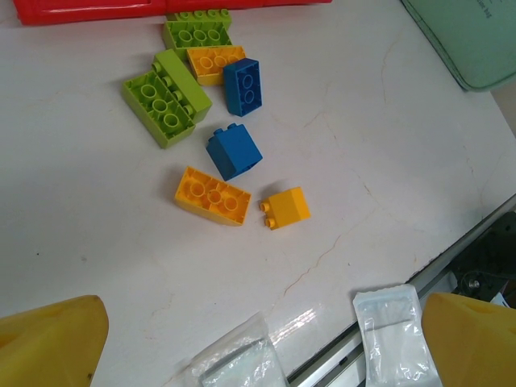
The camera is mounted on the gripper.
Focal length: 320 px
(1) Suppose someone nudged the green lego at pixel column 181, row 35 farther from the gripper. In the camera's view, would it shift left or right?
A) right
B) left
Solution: B
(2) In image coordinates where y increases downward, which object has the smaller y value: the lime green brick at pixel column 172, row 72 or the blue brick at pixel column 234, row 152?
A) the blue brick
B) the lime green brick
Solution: B
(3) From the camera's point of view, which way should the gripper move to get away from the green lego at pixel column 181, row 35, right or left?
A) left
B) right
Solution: B
